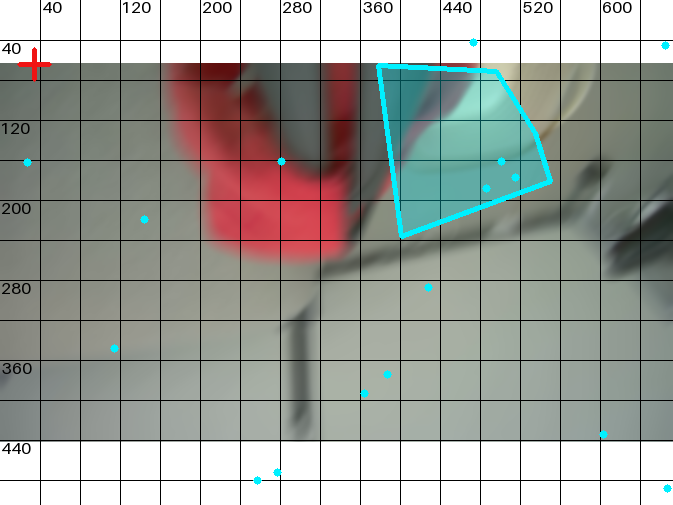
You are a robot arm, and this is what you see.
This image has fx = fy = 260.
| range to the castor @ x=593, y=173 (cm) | 73.5 |
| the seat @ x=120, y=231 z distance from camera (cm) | 24.8 |
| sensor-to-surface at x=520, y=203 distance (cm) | 84.2 |
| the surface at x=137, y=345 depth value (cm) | 47.0 |
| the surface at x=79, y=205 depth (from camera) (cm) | 21.9 |
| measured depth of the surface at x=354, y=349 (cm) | 72.7 |
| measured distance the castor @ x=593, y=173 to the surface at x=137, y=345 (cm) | 124.7 |
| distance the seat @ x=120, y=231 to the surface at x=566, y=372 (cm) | 90.0 |
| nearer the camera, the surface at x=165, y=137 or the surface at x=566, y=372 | surface at x=165, y=137 |
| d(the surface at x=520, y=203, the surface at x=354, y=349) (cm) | 72.0 |
